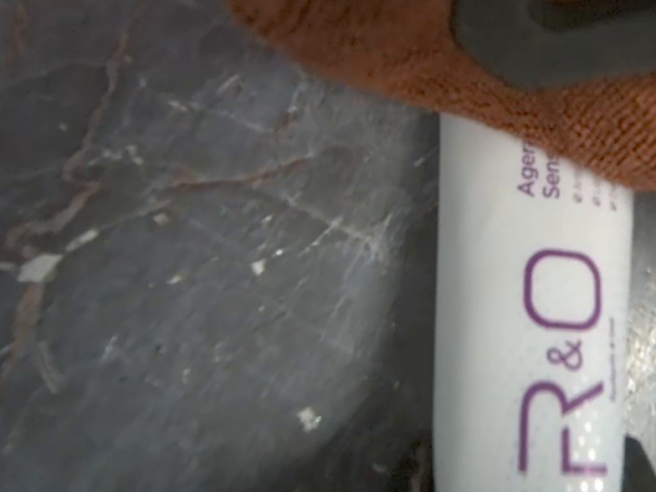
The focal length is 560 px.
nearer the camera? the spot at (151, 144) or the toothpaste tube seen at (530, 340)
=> I'd say the toothpaste tube seen at (530, 340).
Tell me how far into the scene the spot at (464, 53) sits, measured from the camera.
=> I'd estimate 8.3 cm.
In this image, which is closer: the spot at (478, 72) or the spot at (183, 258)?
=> Pretty sure it's the spot at (478, 72).
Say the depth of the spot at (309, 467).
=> It's 10.5 cm away.
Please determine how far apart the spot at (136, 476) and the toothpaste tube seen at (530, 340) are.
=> Somewhere around 6.5 cm.
